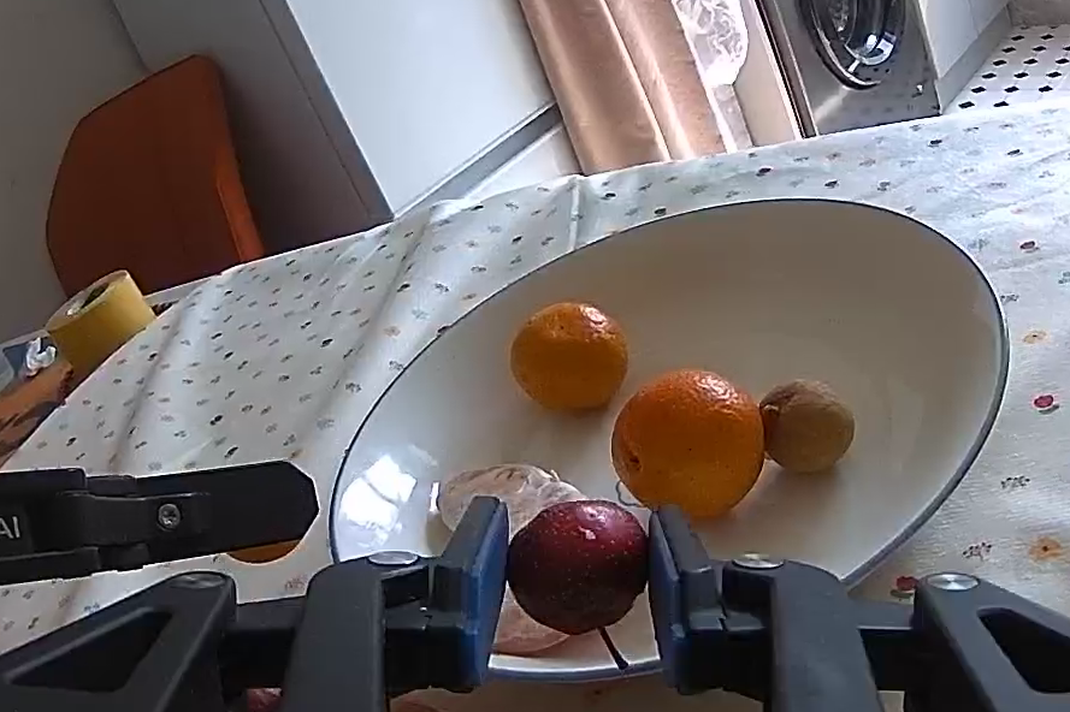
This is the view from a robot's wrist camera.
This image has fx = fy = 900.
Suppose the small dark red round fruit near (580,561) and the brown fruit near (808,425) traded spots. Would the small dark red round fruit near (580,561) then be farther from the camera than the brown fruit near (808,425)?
yes
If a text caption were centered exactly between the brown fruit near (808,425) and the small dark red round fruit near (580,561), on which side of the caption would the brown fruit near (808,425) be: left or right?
right
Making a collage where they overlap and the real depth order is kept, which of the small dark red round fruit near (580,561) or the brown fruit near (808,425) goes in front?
the small dark red round fruit
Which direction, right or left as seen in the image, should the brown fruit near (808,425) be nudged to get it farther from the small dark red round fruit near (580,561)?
right
